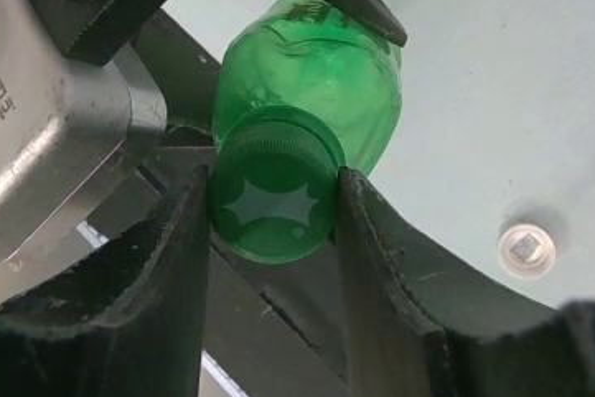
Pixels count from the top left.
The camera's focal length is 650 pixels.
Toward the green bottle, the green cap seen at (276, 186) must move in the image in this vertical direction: up.
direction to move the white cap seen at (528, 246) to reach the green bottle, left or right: left
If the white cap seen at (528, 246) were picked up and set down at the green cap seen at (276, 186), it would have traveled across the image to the left.
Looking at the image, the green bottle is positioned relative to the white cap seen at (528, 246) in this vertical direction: up.
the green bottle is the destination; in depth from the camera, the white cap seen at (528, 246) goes closer
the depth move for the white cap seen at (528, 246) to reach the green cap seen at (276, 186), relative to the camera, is closer
